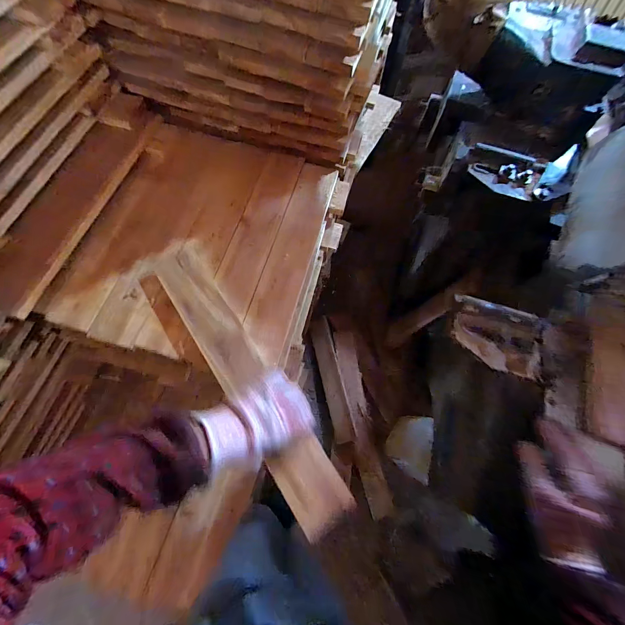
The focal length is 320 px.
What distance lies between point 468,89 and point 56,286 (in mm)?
1024

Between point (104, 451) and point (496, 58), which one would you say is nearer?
point (104, 451)

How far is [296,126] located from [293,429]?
1.858 ft

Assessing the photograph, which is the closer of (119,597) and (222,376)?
(222,376)

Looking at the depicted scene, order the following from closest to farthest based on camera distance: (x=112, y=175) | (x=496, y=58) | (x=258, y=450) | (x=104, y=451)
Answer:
(x=104, y=451), (x=258, y=450), (x=112, y=175), (x=496, y=58)

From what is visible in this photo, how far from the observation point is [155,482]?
32.5 cm

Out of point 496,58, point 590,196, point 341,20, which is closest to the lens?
point 341,20

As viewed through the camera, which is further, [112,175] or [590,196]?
[112,175]

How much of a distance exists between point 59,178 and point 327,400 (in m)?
1.06

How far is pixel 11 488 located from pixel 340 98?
0.67 meters

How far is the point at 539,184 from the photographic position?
0.68 metres

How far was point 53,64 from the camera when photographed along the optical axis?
0.55 meters

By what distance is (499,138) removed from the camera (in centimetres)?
77.3

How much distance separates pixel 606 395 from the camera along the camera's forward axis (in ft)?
1.95

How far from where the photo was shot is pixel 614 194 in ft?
1.67

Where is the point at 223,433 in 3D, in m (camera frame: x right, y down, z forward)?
(-0.109, 0.149, 0.389)

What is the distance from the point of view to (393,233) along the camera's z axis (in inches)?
51.91

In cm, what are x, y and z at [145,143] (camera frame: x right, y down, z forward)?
(-35.8, -36.1, 67.6)

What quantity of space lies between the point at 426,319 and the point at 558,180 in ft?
1.78

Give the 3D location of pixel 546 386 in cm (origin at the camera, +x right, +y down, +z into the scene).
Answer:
(37.8, 12.0, 51.1)

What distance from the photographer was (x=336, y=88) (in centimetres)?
54.9

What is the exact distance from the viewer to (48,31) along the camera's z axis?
0.52 meters

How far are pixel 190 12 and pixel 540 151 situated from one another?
2.601 feet
